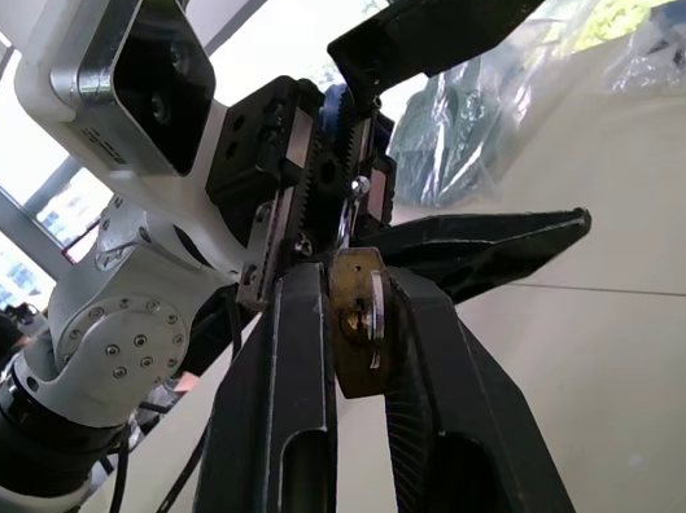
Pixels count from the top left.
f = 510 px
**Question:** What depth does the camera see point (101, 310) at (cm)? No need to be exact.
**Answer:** 19 cm.

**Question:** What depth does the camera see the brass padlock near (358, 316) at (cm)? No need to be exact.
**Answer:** 9 cm.

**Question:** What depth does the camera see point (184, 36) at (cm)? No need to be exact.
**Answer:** 13 cm.

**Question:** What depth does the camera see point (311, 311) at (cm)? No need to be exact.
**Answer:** 7 cm.

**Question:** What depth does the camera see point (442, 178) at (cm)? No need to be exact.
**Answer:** 49 cm.

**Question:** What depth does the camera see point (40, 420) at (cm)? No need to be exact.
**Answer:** 20 cm.

